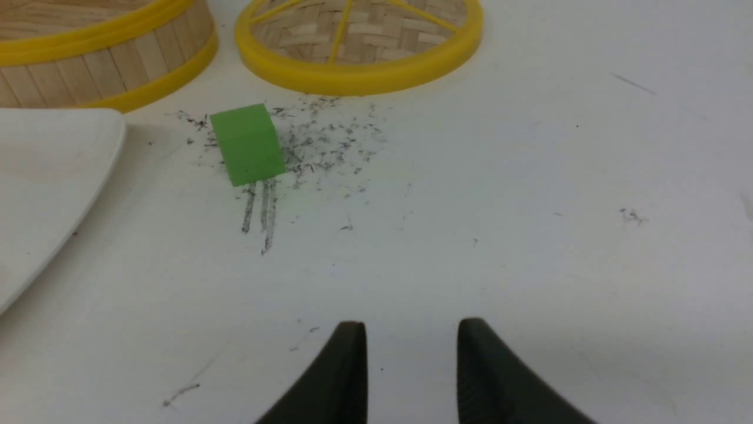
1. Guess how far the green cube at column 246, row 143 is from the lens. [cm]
Estimated at 32.4 centimetres.
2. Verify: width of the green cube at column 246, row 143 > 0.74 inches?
Yes.
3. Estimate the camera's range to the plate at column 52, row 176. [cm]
Maybe 34.5 centimetres.
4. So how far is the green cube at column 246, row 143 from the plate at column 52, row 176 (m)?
I'd say 0.133 metres.
